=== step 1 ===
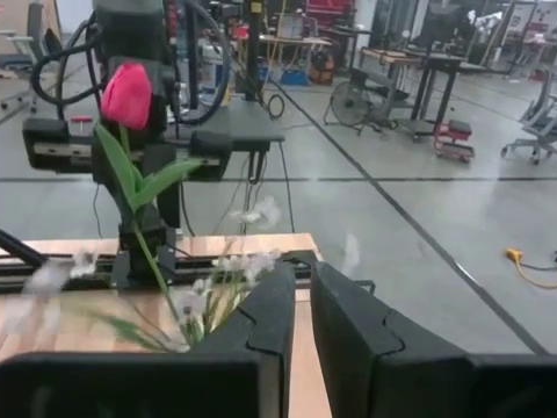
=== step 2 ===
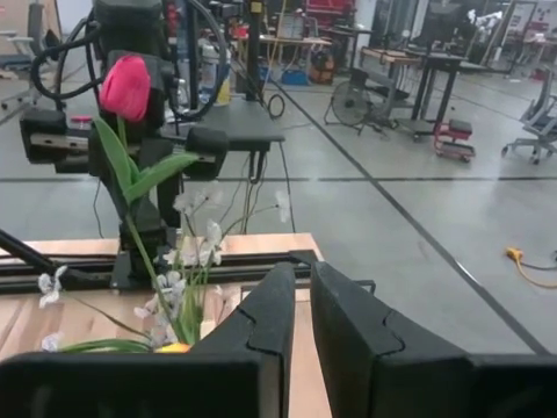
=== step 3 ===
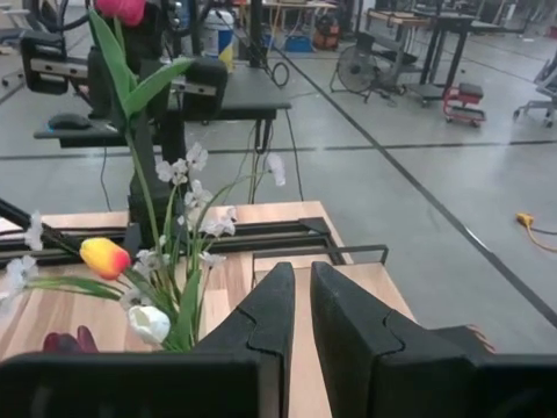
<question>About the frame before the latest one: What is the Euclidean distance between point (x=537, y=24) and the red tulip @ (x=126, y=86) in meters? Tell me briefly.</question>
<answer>Somewhere around 6.08 meters.</answer>
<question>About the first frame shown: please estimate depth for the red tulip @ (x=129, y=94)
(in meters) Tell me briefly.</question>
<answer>About 0.28 meters from the camera.</answer>
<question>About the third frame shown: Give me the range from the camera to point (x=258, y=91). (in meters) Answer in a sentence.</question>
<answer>I'd say 1.31 meters.</answer>
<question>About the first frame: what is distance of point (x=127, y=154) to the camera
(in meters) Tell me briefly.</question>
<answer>About 0.33 meters.</answer>
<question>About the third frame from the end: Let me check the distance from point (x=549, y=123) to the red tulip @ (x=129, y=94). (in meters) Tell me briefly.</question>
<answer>Best guess: 5.03 meters.</answer>
